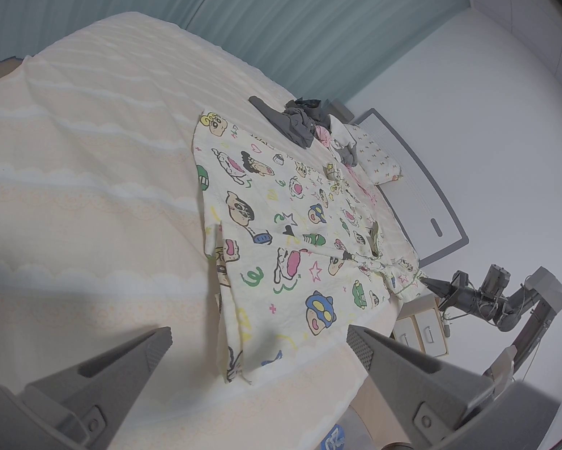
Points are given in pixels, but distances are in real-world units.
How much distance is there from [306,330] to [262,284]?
5.8 centimetres

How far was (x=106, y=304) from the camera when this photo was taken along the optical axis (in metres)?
0.075

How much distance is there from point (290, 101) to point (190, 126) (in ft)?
2.139

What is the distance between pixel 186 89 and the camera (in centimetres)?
27.5

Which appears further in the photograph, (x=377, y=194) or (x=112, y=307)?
(x=377, y=194)

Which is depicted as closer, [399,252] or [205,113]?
[205,113]

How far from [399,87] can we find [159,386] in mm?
2368

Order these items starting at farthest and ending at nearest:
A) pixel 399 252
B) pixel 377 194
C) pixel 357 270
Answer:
pixel 377 194
pixel 399 252
pixel 357 270

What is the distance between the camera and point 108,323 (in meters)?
0.070

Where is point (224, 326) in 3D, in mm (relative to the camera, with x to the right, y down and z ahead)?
(-34, 63, 103)

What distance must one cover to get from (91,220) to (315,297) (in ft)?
0.683

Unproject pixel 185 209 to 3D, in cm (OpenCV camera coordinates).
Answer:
(-8.4, -1.5, 15.3)

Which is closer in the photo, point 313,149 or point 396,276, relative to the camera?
point 396,276

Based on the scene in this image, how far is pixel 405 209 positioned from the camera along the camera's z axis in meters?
1.442

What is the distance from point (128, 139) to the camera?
142 mm

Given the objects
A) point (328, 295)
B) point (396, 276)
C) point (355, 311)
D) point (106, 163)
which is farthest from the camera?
point (396, 276)

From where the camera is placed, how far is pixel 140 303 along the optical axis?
0.090m

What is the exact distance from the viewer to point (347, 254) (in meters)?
0.262

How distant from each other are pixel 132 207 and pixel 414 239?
1.759 m

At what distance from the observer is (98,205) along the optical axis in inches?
3.82

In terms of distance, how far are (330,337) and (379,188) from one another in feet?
5.559

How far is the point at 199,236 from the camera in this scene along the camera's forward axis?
0.488ft

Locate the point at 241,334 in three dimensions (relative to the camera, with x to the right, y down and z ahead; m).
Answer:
(-0.023, 0.068, 0.103)
